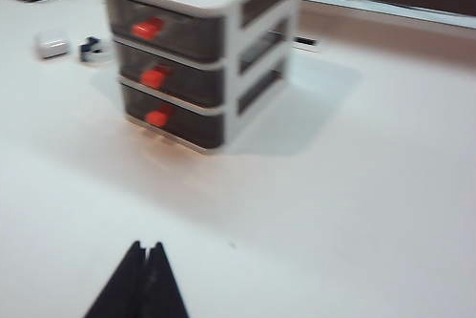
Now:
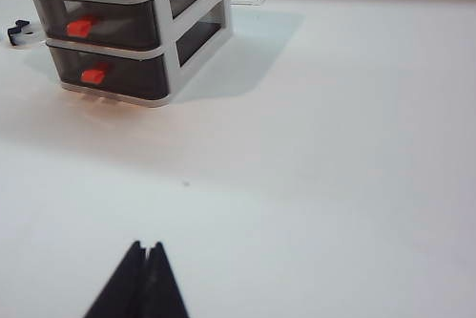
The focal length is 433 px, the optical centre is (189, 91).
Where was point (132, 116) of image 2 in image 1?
[187, 160]
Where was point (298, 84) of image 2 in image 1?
[347, 154]
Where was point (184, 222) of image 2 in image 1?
[227, 286]
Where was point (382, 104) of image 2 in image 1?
[426, 193]
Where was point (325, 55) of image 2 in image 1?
[377, 125]
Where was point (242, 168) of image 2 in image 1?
[285, 239]
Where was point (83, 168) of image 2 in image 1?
[140, 210]
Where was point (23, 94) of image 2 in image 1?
[90, 117]
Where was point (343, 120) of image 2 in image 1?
[386, 204]
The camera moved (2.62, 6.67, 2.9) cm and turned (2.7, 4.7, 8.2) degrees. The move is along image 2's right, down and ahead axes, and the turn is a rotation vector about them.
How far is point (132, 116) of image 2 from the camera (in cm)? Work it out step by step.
In image 1: (187, 160)
Lens distortion: small
With the camera's turn undone = (187, 160) rotated by (-2.7, -4.7, -8.2) degrees = (163, 183)
Parallax in y = 183 − 116 = 67 px
Pixels from centre = 183 − 91 = 92 px
Depth = (focal length × move down − pixels from centre × move ahead) ÷ parallax = (433 × 6.67 − 92 × 2.9) ÷ 67 = (2888.11 − 266.8) ÷ 67 = 2621.31 ÷ 67 = 39.1 cm
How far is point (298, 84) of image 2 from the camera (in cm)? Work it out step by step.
In image 1: (347, 154)
Lens distortion: small
With the camera's turn undone = (347, 154) rotated by (-2.7, -4.7, -8.2) degrees = (317, 153)
Parallax in y = 153 − 84 = 69 px
Pixels from centre = 153 − 91 = 62 px
Depth = (focal length × move down − pixels from centre × move ahead) ÷ parallax = (433 × 6.67 − 62 × 2.9) ÷ 69 = (2888.11 − 179.8) ÷ 69 = 2708.31 ÷ 69 = 39.3 cm
